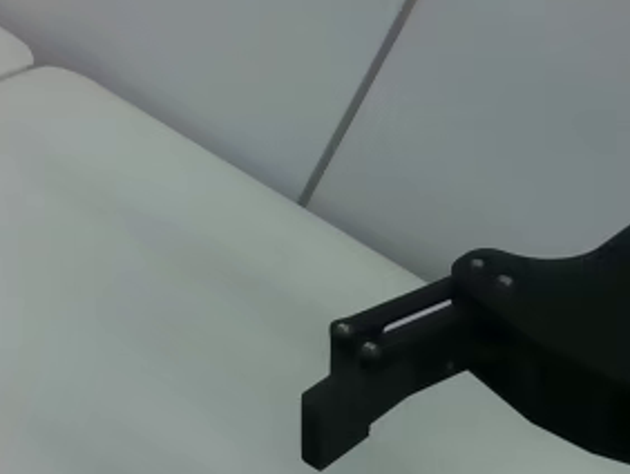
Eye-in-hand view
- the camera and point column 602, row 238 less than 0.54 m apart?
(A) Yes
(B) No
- B
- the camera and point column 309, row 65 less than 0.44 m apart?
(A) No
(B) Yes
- A
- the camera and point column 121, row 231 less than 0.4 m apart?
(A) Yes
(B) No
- B
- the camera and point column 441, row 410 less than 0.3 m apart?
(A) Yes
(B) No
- B
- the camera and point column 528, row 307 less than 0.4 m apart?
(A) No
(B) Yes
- B
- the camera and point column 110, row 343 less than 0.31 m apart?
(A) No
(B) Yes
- A
